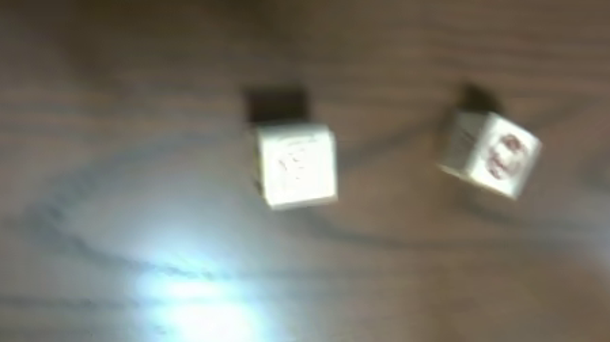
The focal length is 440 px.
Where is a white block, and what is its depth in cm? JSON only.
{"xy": [492, 154], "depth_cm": 20.6}
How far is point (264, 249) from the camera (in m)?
0.221
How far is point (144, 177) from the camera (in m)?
0.196
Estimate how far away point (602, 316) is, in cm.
30.6
